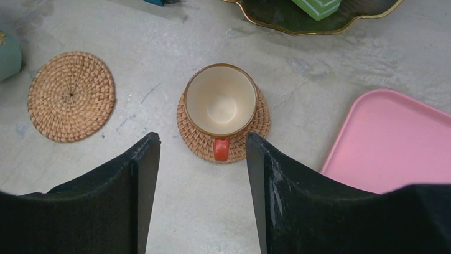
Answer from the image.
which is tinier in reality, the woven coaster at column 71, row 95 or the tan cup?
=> the tan cup
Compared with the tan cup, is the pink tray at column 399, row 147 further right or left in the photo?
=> right
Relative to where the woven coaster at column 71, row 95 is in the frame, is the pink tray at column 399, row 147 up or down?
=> down
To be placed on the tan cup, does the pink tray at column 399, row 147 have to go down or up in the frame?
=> up
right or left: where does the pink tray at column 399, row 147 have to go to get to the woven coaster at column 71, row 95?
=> left
